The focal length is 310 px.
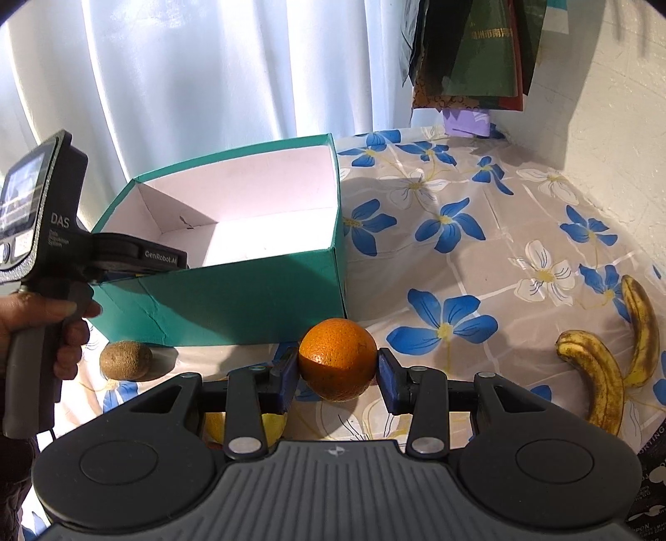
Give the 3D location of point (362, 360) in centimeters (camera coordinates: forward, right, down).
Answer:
(11.6, 1.0, 3.1)

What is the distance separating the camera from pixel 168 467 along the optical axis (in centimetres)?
4.4

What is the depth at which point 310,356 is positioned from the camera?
11.7 cm

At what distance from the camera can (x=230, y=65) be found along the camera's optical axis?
0.409 metres

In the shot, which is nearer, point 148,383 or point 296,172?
point 148,383

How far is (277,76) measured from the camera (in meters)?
0.455

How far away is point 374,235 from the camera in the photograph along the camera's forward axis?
1.190 ft

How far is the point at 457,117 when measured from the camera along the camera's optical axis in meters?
0.391

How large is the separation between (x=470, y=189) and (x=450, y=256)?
13.8cm

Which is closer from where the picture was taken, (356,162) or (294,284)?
(294,284)

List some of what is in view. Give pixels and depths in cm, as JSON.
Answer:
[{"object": "kiwi", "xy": [126, 360], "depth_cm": 24.2}, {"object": "lemon", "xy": [274, 426], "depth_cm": 18.0}, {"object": "orange", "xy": [338, 360], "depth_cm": 11.4}, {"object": "box", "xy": [233, 300], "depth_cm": 22.9}]

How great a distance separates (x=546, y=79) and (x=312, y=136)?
1.390 feet

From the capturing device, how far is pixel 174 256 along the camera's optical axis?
0.202 m

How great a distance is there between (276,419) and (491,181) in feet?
1.365

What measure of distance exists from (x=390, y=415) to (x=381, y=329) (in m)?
0.081

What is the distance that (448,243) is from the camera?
0.327 m

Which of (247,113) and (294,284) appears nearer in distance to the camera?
(294,284)

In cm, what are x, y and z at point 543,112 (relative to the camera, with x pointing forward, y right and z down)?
(40.0, 36.7, -29.8)
